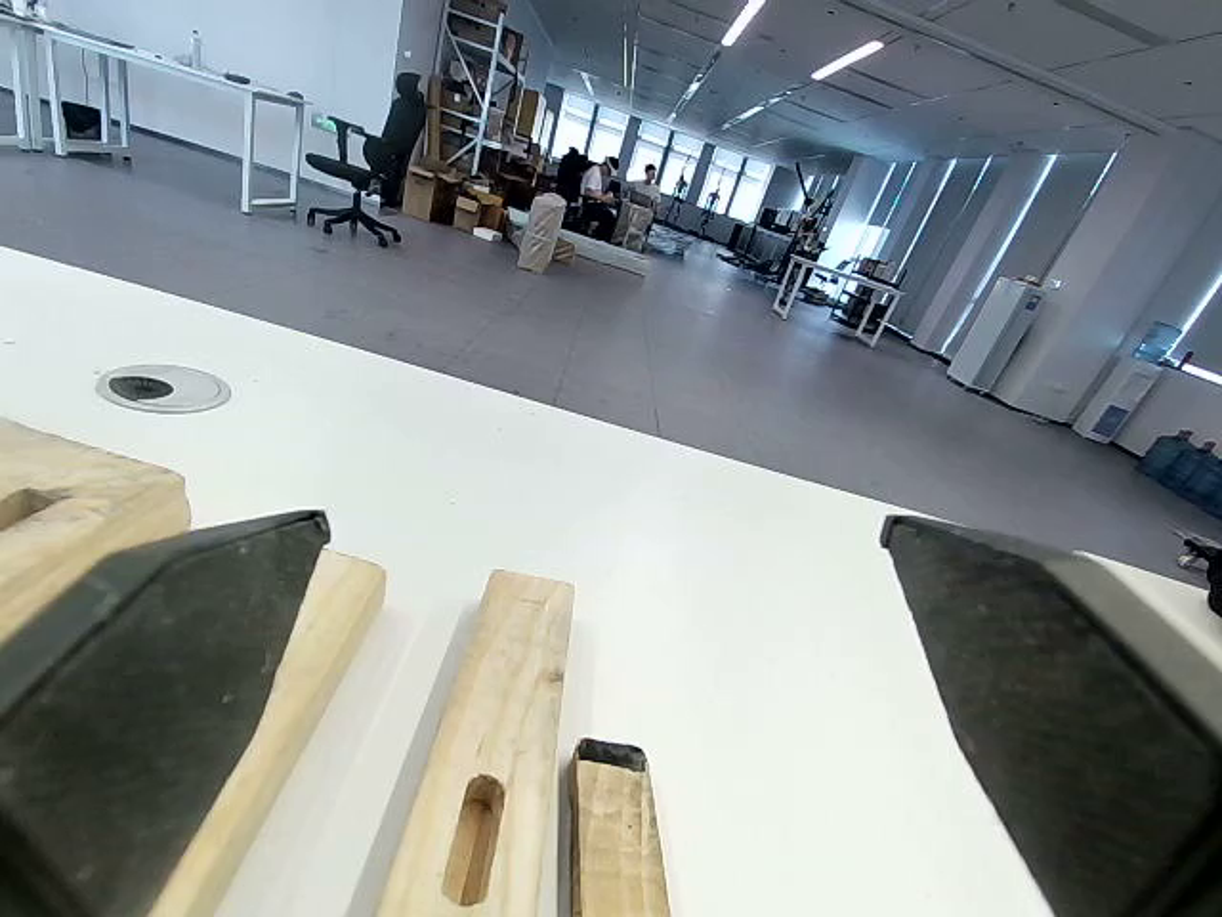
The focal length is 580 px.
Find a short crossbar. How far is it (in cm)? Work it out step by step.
Position in the image: (611, 830)
Endpoints: (568, 828), (658, 826)
Size in pixels = √((658 − 568)² + (828 − 826)²) = 90 px
Actual size ≈ 2.6 cm
Distance = focal length × actual size / size in pixels = 580 × 2.6 / 90 = 16.8 cm
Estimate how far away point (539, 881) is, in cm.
13.7
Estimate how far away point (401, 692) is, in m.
0.188
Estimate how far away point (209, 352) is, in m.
0.363
